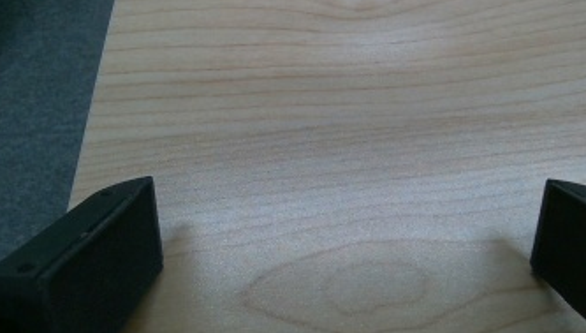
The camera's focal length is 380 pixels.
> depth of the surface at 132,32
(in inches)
5.6 inches
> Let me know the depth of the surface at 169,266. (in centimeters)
10.3 centimeters
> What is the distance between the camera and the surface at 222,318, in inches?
3.8 inches
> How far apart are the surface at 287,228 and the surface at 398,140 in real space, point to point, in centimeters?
4.4 centimeters
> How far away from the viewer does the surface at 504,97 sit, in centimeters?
12.3 centimeters
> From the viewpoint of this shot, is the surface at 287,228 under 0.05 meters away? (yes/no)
no
